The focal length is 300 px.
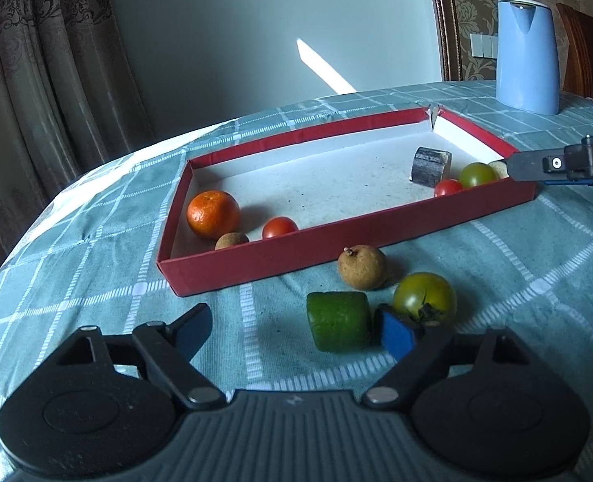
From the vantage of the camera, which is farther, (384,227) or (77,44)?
(77,44)

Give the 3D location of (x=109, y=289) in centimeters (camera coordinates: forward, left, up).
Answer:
(22.3, 15.9, -4.3)

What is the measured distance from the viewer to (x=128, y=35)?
0.92m

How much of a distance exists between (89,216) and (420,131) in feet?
1.54

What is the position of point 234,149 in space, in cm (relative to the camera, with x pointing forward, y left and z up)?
(33.5, 7.2, 10.5)

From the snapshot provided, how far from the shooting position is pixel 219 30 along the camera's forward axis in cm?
93.6

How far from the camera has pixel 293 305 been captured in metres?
0.18

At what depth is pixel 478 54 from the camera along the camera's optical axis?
0.81 m

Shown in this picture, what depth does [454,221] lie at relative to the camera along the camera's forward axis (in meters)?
0.21

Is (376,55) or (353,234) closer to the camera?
(353,234)

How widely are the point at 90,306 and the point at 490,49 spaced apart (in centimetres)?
130.5

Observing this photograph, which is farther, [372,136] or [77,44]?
[77,44]

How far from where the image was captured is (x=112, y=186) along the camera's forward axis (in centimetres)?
44.0

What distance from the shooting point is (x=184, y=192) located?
28.3 cm

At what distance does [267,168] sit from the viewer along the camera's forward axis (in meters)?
0.34

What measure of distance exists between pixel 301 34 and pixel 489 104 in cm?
78.1

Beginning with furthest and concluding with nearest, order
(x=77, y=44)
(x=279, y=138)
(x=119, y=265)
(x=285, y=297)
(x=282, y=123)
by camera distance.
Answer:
(x=77, y=44) > (x=282, y=123) > (x=279, y=138) > (x=119, y=265) > (x=285, y=297)

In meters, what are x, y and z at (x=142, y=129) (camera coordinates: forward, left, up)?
(1.145, 0.675, 0.484)

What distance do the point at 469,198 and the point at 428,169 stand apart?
57mm

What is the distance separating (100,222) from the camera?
33.7cm

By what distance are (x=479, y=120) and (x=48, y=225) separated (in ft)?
2.36

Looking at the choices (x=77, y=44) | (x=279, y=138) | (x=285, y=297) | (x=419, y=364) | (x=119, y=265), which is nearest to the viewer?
(x=419, y=364)

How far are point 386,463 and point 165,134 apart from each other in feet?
4.59
